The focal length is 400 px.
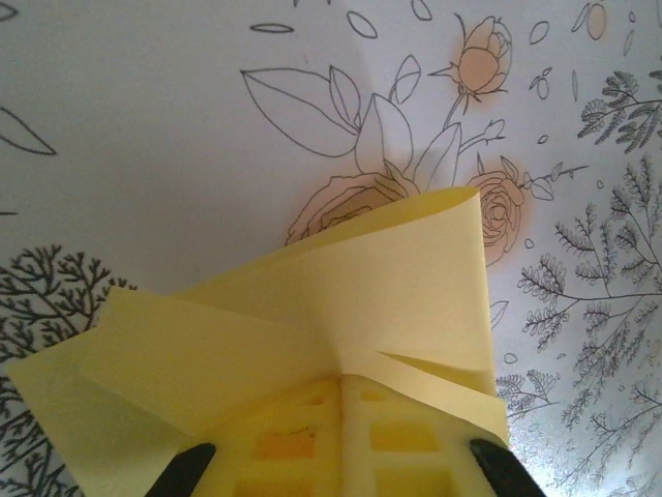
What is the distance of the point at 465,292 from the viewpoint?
98mm

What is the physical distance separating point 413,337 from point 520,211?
51mm

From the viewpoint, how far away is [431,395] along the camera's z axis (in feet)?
0.34

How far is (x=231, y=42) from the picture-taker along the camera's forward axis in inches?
2.66

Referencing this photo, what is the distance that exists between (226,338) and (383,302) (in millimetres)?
34

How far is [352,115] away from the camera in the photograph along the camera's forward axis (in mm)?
82

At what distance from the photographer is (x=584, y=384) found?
15.6 centimetres

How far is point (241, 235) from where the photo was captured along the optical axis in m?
0.07

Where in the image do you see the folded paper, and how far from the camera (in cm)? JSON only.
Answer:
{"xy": [341, 300], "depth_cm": 8.3}

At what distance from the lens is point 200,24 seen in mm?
65

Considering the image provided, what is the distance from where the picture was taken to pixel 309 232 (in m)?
0.08

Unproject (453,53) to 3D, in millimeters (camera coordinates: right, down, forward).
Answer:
(27, -45, 91)

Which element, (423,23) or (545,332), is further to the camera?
(545,332)

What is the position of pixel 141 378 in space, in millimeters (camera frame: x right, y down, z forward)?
(-34, 23, 70)

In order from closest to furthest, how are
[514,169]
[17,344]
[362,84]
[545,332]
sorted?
[17,344], [362,84], [514,169], [545,332]

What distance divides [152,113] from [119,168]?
0.01m

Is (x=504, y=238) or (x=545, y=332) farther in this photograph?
(x=545, y=332)

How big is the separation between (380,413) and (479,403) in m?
0.06
